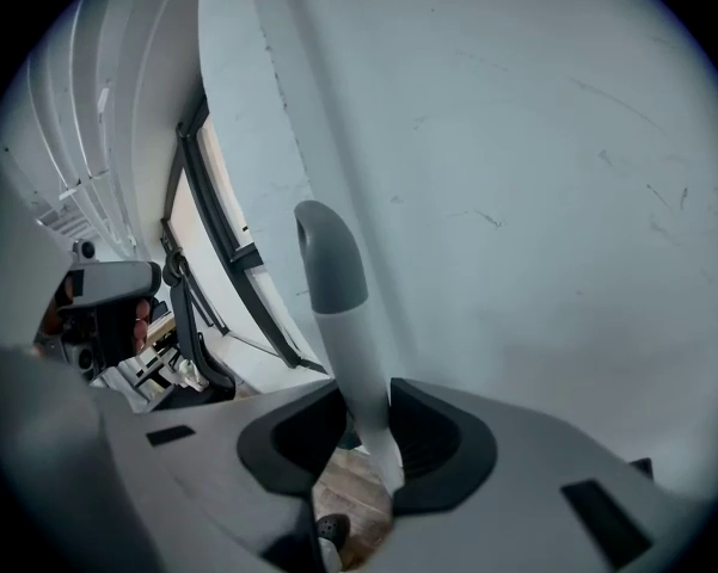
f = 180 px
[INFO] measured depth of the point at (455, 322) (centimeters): 15.9
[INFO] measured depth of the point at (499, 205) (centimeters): 9.9
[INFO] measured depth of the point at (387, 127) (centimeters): 10.7
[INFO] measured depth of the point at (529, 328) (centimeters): 12.3
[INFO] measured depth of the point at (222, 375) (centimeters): 77.7
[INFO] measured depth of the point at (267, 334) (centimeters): 110.0
